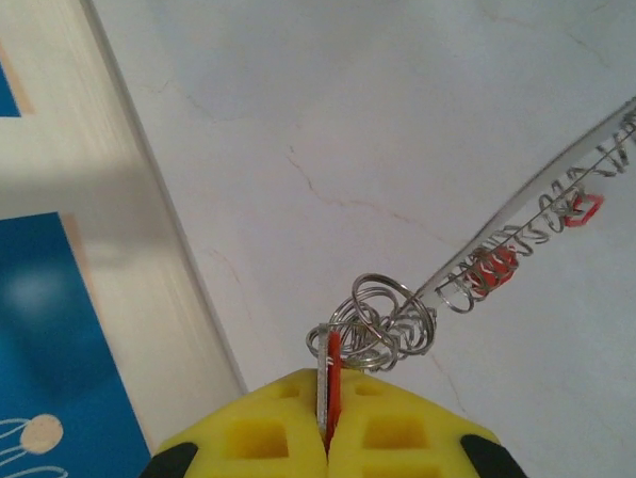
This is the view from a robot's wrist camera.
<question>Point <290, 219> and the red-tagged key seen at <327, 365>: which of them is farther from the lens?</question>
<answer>point <290, 219></answer>
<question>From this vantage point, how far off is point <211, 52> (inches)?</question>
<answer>around 18.2 inches</answer>
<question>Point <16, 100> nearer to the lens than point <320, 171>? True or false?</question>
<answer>false</answer>
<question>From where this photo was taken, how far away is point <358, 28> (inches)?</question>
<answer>around 13.9 inches</answer>
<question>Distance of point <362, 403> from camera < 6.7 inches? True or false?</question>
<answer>true</answer>
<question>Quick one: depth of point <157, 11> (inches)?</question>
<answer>around 19.8 inches</answer>
